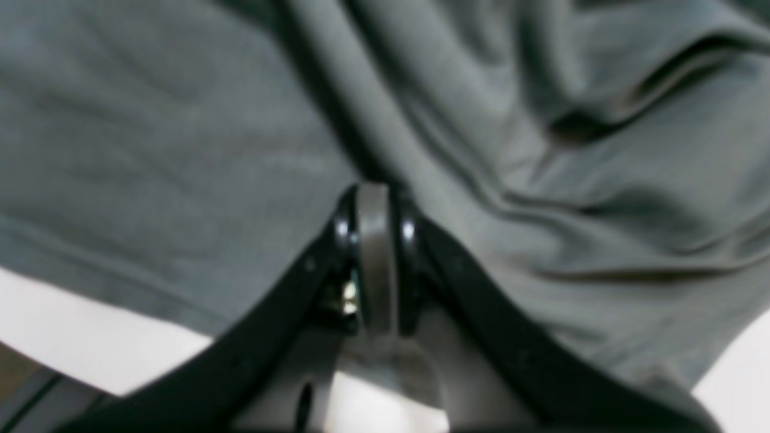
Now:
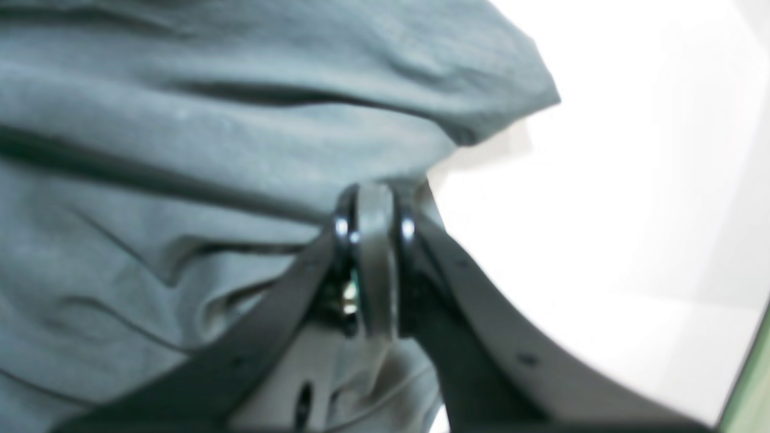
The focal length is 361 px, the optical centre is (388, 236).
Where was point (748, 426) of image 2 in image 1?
out of view
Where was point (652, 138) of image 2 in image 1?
out of view
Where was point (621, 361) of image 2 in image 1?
out of view
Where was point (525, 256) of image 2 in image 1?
out of view
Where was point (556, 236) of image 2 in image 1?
out of view
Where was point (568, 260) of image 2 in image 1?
out of view
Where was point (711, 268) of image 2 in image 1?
out of view
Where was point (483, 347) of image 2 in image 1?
on the gripper
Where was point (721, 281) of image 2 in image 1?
out of view
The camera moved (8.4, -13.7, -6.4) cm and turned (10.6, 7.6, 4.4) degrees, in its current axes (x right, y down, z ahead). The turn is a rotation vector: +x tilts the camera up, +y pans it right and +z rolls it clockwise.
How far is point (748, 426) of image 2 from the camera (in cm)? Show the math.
Same point in image 1: out of view, so can't triangulate
Depth: about 34.0 cm
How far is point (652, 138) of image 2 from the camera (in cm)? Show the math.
Same point in image 1: out of view, so can't triangulate
Depth: about 28.4 cm
